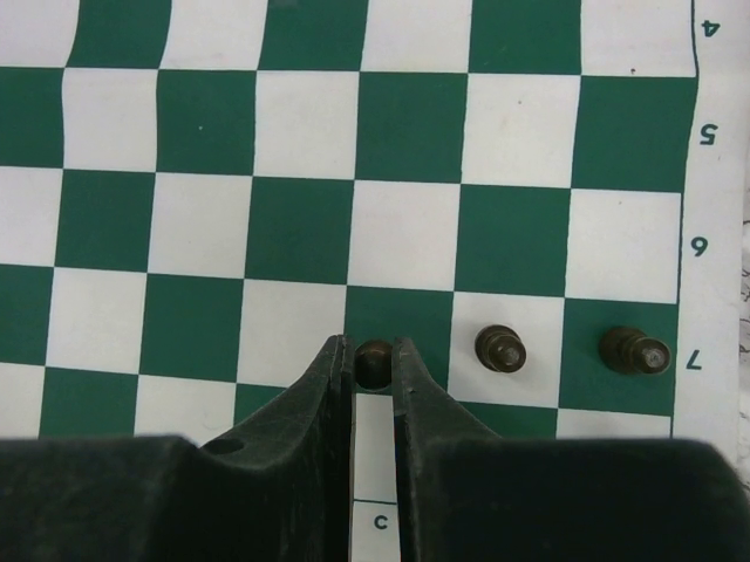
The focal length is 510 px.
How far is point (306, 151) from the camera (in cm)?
18.0
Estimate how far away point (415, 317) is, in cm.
17.5
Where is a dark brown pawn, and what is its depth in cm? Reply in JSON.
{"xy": [372, 364], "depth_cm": 13.9}
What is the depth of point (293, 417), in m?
0.09
